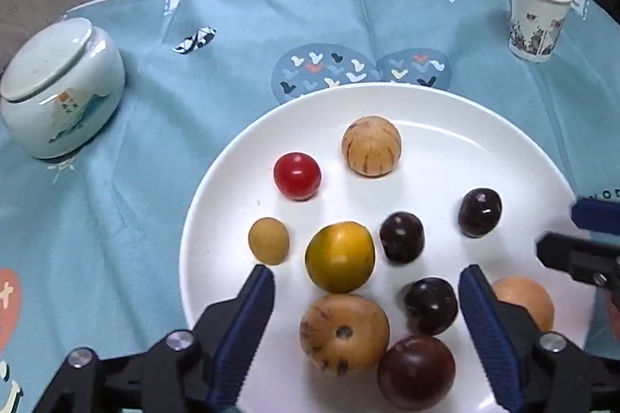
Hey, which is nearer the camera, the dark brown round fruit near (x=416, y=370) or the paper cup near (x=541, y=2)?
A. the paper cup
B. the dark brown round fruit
B
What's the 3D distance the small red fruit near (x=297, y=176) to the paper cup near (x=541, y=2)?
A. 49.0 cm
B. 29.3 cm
B
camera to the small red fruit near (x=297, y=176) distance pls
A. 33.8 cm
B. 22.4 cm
B
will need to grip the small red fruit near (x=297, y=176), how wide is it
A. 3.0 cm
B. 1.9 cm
A
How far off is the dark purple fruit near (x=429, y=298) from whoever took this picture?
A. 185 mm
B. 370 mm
A
